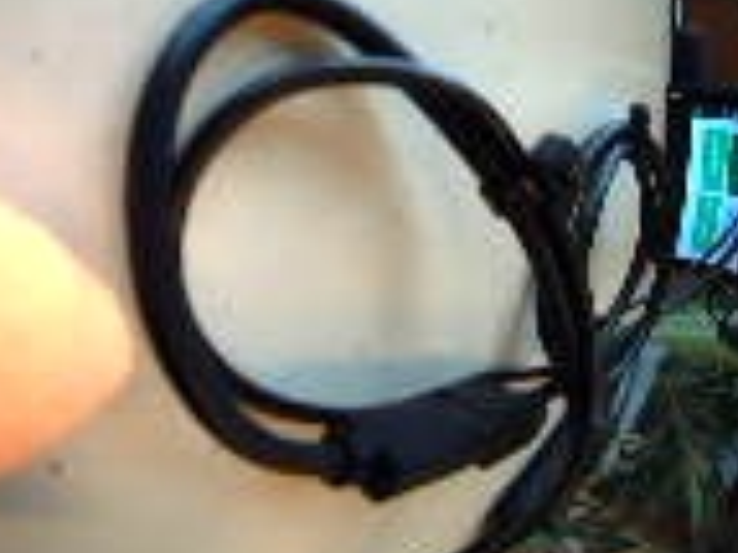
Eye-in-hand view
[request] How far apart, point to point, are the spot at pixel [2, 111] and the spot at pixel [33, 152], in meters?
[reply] ~0.006 m.
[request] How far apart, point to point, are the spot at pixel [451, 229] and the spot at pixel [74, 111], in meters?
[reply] ~0.072 m.
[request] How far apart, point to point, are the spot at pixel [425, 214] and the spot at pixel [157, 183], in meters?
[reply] ~0.052 m.
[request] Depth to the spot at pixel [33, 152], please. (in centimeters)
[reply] ~2.9 cm.
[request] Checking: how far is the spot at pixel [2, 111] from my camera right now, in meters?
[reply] ~0.025 m.
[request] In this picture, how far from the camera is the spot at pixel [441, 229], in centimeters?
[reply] ~8.2 cm.
